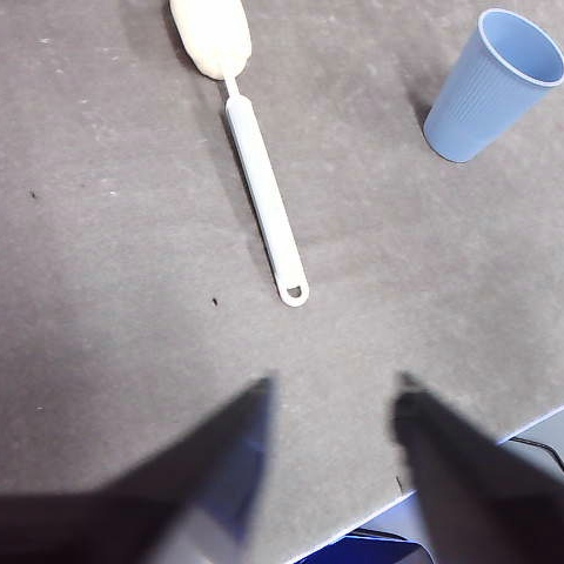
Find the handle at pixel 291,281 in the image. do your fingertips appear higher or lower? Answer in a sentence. The fingertips are lower in the image.
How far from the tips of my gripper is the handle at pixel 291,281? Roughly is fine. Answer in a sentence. It measures 0.22 meters.
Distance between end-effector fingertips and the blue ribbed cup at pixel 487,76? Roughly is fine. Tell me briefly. roughly 0.35 meters
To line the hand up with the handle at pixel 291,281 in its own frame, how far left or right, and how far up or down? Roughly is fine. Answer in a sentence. It's 0.03 meters to the left and 0.05 meters down.
